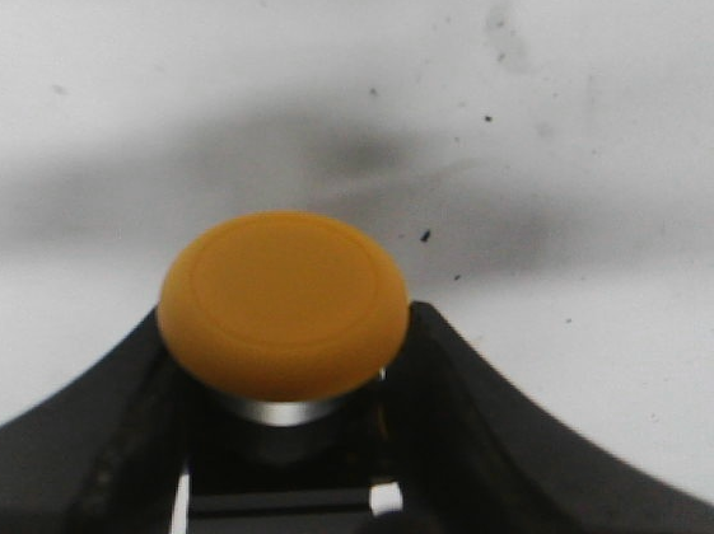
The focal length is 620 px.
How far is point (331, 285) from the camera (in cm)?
9.5
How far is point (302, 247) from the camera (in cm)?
10.1
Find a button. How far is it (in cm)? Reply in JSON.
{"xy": [283, 305], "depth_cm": 9.0}
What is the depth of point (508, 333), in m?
0.160
